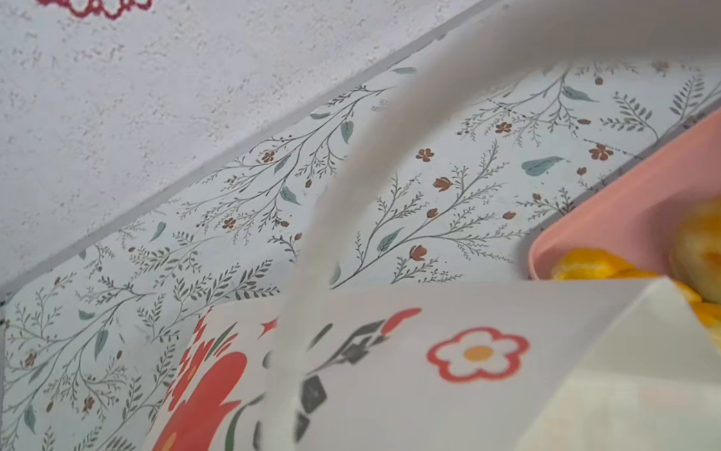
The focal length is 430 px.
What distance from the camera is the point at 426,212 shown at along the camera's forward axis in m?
0.425

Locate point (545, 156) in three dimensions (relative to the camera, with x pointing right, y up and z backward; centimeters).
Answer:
(15.7, 5.5, -43.7)

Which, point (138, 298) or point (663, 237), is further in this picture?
point (138, 298)

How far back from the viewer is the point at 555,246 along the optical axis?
14.96 inches

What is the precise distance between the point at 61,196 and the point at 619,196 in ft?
1.846

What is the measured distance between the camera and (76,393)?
37.0 centimetres

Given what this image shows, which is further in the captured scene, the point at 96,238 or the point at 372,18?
the point at 372,18

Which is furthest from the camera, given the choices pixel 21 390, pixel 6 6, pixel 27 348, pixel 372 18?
pixel 372 18

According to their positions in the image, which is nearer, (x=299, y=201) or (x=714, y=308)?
(x=714, y=308)

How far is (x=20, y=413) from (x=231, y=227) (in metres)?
0.280

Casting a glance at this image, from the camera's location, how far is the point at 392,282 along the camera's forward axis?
1.273ft

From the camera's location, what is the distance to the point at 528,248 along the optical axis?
1.274 feet

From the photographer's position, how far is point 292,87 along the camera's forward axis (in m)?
0.551

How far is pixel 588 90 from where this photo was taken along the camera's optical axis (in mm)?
473

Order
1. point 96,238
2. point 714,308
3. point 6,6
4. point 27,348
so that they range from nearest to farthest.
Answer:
point 714,308 → point 6,6 → point 27,348 → point 96,238

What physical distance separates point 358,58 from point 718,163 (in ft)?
1.166

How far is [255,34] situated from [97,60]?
0.559 feet

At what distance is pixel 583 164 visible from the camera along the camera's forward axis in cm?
42.5

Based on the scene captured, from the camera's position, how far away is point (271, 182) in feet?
1.583

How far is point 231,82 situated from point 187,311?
0.847ft

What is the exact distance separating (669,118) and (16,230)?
2.232 ft

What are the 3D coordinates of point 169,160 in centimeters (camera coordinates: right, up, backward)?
(-24.3, 7.6, -51.7)

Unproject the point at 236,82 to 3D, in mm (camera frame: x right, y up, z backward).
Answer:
(-150, 156, -506)
